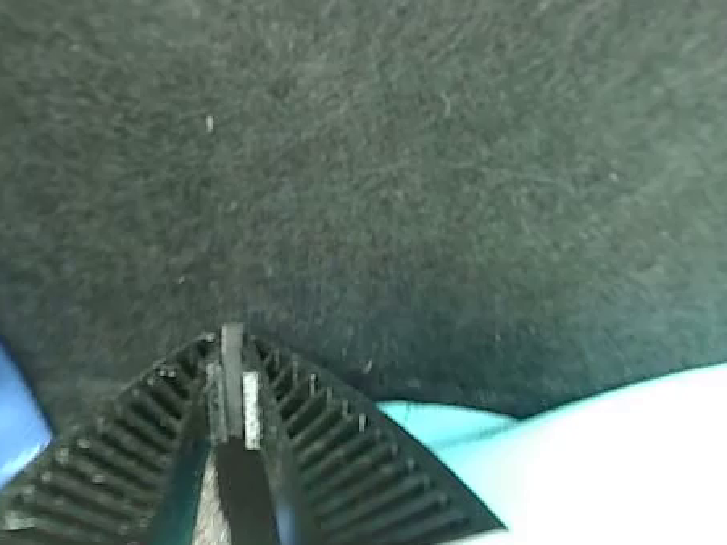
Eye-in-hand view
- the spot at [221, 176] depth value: 4.8 in
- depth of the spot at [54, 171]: 4.7 in
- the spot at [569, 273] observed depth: 5.4 in
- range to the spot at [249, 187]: 4.9 in
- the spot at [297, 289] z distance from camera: 5.3 in
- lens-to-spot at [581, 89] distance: 4.8 in
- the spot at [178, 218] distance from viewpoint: 4.9 in
